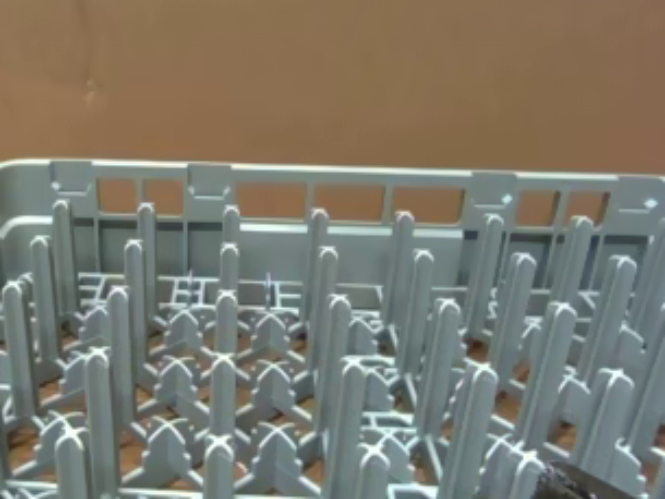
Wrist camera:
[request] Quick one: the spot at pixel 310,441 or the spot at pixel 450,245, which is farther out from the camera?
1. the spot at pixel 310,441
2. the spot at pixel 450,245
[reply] 2
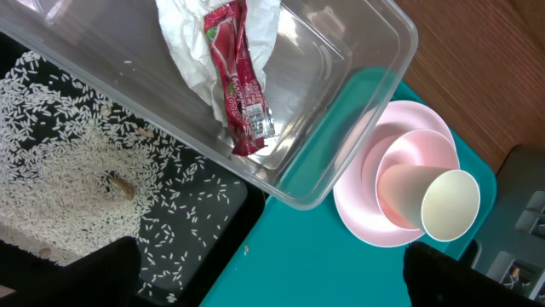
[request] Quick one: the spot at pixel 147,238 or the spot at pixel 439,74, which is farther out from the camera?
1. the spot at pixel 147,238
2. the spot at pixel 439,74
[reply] 2
